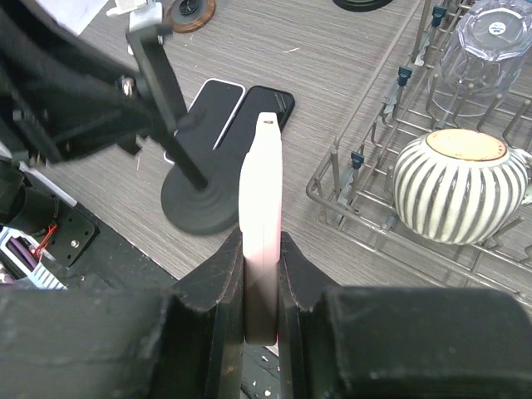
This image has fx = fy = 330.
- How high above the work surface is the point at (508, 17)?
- Approximately 12.9cm.
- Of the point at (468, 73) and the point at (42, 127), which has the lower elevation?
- The point at (468, 73).
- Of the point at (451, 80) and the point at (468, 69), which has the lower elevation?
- The point at (451, 80).
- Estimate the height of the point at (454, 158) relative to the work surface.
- Approximately 13.8cm.
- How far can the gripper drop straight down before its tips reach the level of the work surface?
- Approximately 24.6cm.
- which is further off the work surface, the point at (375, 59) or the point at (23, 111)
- The point at (23, 111).
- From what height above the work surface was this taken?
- Approximately 38.8cm.
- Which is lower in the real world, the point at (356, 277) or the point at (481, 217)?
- The point at (356, 277).
